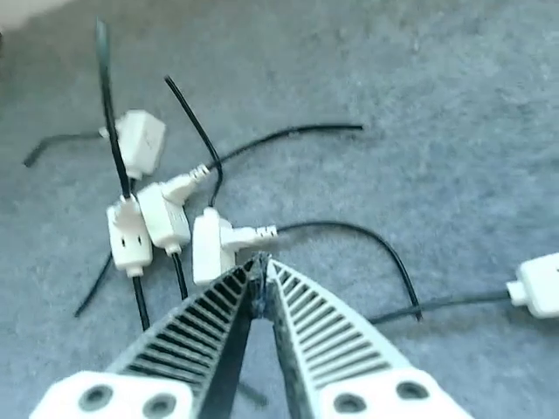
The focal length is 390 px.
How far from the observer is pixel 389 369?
0.082 metres

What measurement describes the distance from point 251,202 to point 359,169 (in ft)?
0.267

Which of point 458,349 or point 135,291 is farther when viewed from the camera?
point 135,291

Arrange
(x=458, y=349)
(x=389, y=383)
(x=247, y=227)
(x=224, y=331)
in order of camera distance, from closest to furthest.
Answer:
1. (x=389, y=383)
2. (x=224, y=331)
3. (x=458, y=349)
4. (x=247, y=227)

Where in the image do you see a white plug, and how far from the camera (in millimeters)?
(210,245), 265 millimeters

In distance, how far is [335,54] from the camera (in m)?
0.300

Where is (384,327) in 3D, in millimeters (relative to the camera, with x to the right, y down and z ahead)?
(63, 69, 236)

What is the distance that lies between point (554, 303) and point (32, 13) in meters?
0.618

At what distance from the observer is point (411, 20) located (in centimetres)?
28.3

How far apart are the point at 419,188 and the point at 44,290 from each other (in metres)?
0.326

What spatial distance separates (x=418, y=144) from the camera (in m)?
0.255

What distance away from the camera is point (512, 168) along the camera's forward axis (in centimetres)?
22.9

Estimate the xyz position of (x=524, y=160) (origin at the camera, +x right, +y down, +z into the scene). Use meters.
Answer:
(0.141, -0.030, 0.228)

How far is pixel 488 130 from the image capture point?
0.240m

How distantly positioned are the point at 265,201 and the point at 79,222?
7.24 inches

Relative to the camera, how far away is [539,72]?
0.781 ft

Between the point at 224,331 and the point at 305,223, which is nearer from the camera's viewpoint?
the point at 224,331

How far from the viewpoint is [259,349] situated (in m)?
0.261
